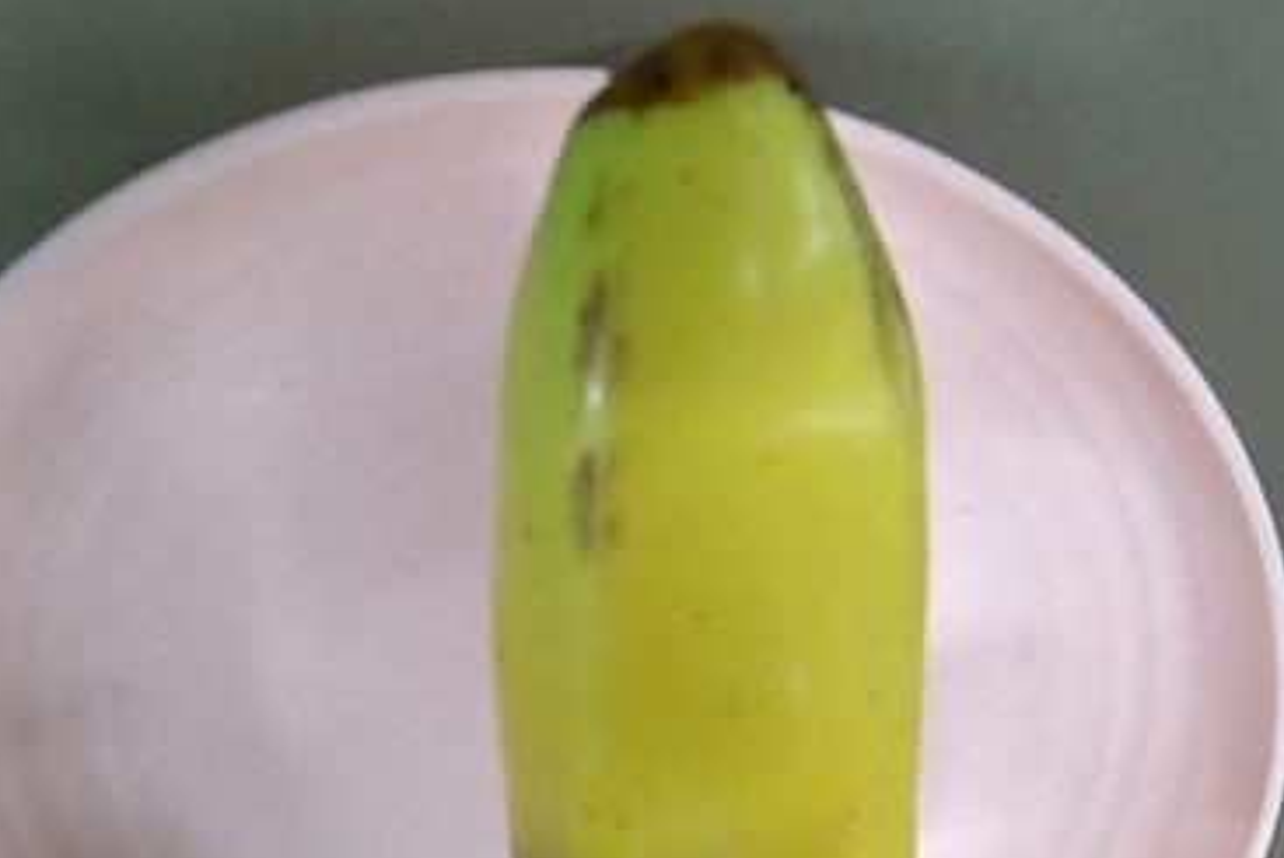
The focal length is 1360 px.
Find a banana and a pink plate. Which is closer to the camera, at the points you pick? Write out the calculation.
Banana: at (715, 481), depth ≈ 10.3 cm
Pink plate: at (155, 775), depth ≈ 19.5 cm
Comparison: 10.3 < 19.5
Closer to the camera: banana
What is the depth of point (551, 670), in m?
0.111
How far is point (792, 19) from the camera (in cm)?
16.8
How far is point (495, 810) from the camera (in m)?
0.206
